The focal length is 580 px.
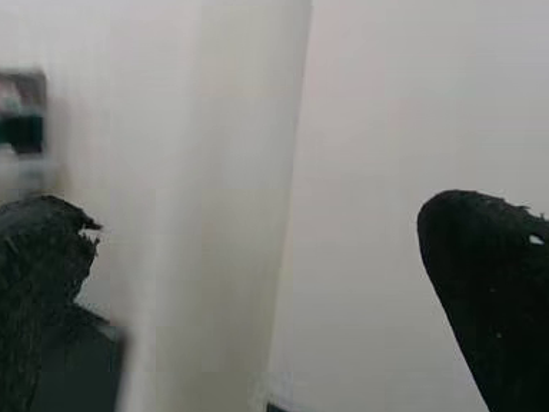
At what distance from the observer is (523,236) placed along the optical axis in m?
0.080

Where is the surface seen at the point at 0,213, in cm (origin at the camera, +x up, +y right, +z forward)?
(-0.1, -4.1, 8.4)

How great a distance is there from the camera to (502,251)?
0.269 ft

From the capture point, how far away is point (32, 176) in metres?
0.786

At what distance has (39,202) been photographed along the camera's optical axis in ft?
0.297

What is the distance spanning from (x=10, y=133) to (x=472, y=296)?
0.824 meters

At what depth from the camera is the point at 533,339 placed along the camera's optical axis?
0.245 feet

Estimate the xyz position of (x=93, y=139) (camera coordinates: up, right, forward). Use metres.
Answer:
(0.091, -0.251, 0.778)

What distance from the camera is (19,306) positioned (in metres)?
0.070

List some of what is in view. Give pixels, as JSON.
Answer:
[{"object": "leg", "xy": [223, 166]}]

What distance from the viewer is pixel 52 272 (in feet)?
0.266

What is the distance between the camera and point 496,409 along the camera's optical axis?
0.081m
